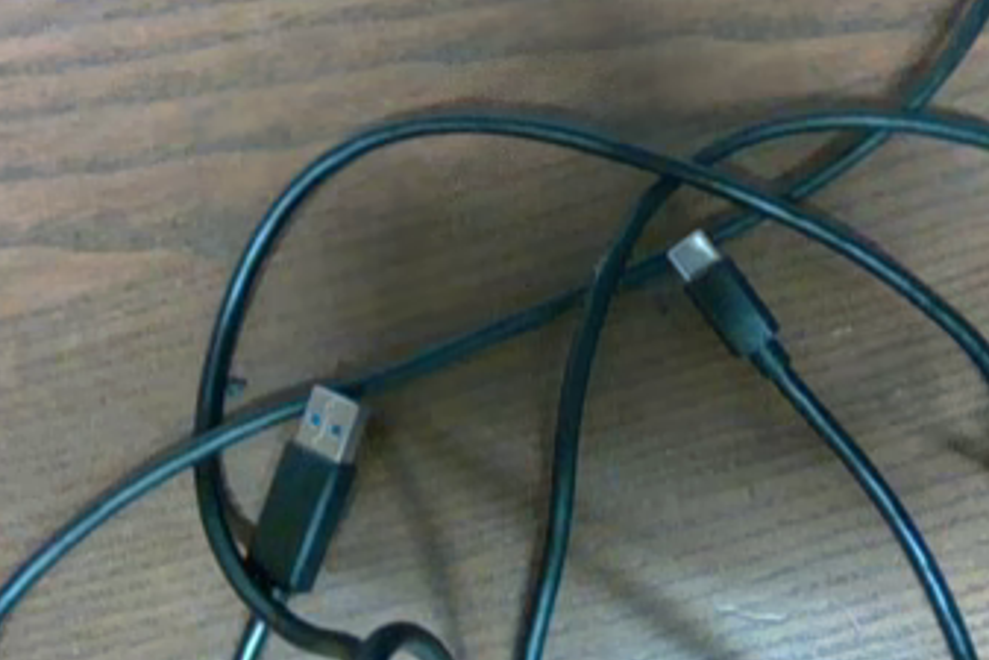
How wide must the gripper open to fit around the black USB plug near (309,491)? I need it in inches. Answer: Approx. 0.6 in
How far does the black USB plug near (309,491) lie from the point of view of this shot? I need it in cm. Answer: Approx. 18.2 cm
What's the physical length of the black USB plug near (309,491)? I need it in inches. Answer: Approx. 1.5 in
